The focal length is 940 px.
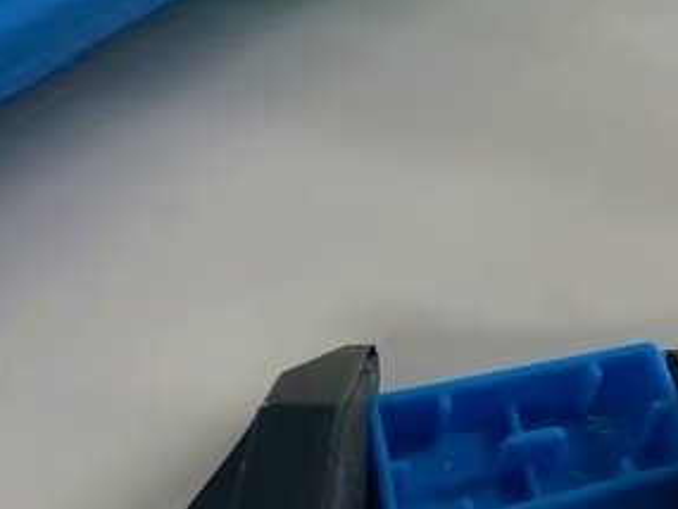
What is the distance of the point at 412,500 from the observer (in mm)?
91

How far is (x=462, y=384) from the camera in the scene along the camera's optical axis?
0.092 meters

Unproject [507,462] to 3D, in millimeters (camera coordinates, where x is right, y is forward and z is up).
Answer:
(17, 92, -21)

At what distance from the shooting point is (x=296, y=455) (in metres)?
0.080

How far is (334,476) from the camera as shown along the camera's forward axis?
0.077m

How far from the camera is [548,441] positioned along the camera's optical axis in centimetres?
9.2

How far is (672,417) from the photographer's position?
91 mm

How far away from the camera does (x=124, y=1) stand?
0.415 ft

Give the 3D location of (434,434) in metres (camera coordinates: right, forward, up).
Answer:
(0.010, 0.093, -0.018)

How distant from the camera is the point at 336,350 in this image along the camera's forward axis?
104mm

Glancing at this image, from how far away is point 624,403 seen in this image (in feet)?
0.308
